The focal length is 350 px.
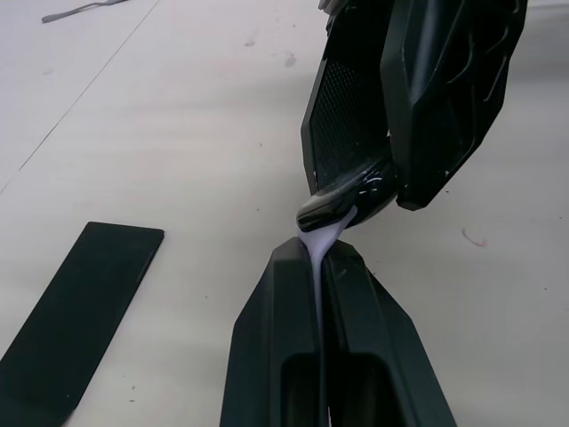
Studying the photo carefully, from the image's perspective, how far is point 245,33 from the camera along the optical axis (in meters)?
0.36

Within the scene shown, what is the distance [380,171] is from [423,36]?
0.03m

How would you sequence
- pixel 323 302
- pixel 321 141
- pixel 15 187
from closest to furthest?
pixel 323 302 < pixel 321 141 < pixel 15 187

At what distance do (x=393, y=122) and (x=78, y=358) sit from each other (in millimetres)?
192

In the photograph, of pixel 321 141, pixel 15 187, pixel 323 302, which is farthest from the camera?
pixel 15 187

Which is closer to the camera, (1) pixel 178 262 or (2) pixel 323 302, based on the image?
(2) pixel 323 302

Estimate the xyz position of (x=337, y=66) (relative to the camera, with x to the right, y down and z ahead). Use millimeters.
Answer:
(19, -50, 119)

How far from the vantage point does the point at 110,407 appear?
15.9 centimetres

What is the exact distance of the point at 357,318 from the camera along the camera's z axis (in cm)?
6.3

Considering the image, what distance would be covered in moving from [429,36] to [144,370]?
177 millimetres

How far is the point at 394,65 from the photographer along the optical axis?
0.07 metres

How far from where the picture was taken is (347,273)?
7.2 centimetres

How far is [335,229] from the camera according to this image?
0.08 metres

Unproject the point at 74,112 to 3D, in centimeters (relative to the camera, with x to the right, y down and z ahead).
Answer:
(-21.4, -10.3, 35.7)

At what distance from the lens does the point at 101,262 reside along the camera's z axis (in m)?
0.22

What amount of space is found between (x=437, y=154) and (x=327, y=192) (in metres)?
0.03

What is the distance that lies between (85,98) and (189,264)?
0.901 feet

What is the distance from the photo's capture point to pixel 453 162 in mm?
79

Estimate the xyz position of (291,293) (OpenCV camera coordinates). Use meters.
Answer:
(0.002, 0.016, 0.069)

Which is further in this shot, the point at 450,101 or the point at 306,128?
the point at 306,128

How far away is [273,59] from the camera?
31.7 cm

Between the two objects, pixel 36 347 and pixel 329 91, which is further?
pixel 36 347

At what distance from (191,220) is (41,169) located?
188 millimetres
